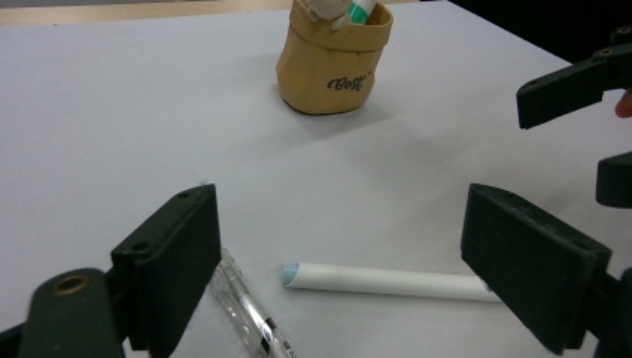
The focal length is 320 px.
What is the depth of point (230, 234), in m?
0.181
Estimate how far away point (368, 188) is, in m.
0.225
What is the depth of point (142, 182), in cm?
19.5
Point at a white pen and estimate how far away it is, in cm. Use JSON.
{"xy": [388, 282], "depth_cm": 17.0}
